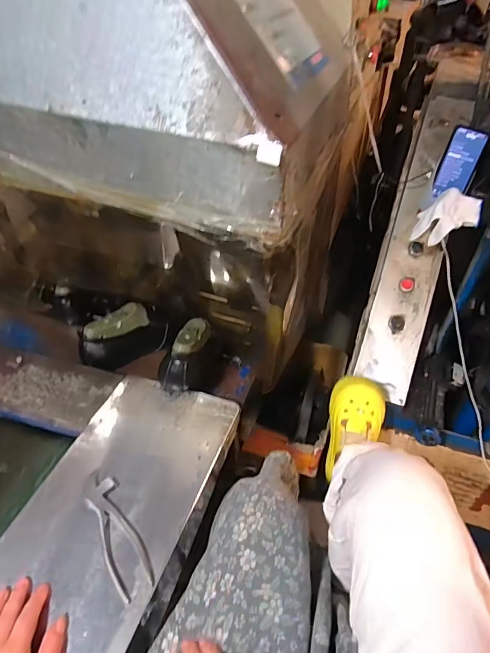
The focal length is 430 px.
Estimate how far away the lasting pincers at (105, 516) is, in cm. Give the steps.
Opposite edges: (87, 488), (131, 600)
Physical size ≈ 16.6 cm
Size in the image = sqrt((131 - 87)^2 + (600 - 488)^2) = 120 px
Distance = focal length * physical size / size in the image = 430 * 16.6 / 120 = 59.5 cm
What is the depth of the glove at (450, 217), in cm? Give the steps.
Opposite edges: (409, 237), (482, 203)
Physical size ≈ 15.1 cm
Size in the image = sqrt((482 - 409)^2 + (237 - 203)^2) = 81 px
Distance = focal length * physical size / size in the image = 430 * 15.1 / 81 = 80.2 cm
